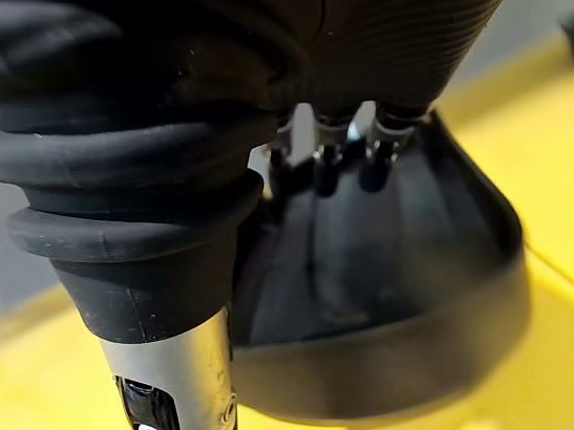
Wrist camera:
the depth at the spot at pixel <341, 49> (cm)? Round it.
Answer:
The camera is 7 cm from the spot at pixel <341, 49>.
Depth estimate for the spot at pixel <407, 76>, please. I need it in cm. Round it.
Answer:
It's roughly 8 cm from the lens.
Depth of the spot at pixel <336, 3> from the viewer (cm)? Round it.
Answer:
I'd estimate 6 cm.
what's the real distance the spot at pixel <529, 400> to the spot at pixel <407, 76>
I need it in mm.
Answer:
It's about 152 mm.
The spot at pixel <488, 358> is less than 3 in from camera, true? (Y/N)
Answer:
N
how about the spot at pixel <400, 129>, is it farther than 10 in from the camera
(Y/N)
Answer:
N
